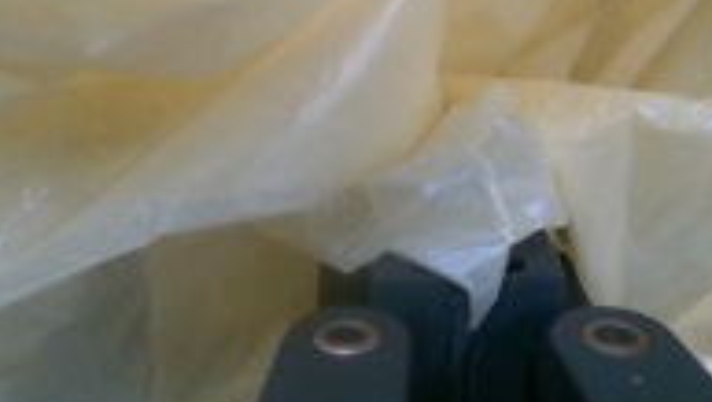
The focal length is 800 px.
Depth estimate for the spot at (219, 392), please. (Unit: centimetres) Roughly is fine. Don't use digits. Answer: Twelve centimetres
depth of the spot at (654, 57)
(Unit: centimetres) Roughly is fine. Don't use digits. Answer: Twelve centimetres
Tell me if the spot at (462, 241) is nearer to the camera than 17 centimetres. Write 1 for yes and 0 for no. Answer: 1
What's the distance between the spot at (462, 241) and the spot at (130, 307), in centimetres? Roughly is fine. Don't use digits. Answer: Six centimetres
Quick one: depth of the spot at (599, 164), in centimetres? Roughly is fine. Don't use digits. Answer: Nine centimetres
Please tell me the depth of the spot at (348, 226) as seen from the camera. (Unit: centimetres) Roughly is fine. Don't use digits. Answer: Ten centimetres
